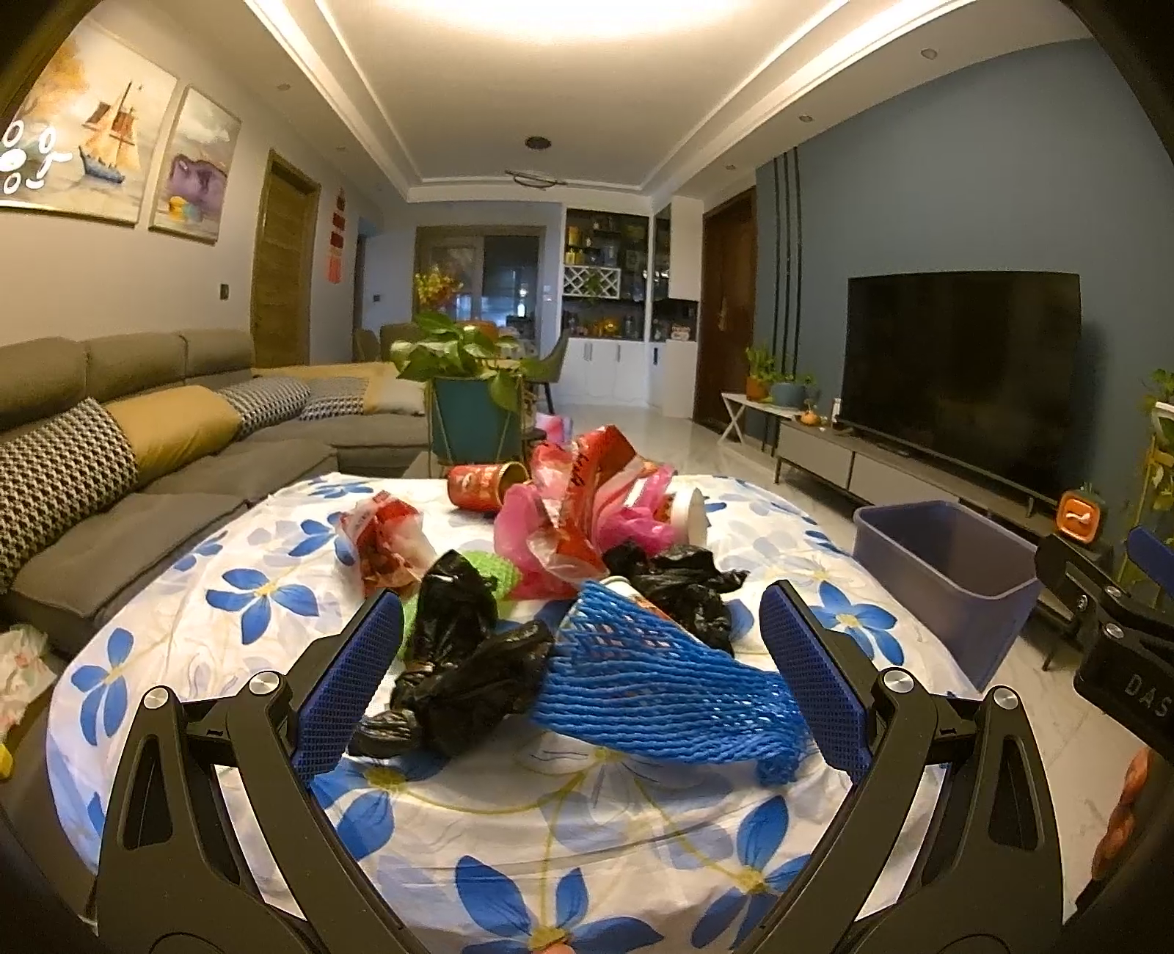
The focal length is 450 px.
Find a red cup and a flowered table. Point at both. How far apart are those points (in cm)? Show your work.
Red cup: pixel (481, 486), depth ≈ 49.3 cm
Flowered table: pixel (513, 829), depth ≈ 16.1 cm
Difference across the image ≈ 17.4 cm
Depth difference = 49.3 - 16.1 = 33.2 cm
Total distance = √(difference across the image² + depth difference²) = √(17.4² + 33.2²) = 37.5 cm
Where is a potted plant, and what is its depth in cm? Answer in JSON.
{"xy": [461, 382], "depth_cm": 71.6}
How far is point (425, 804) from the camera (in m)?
0.165
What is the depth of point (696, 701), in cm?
19.8
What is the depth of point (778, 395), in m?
2.606
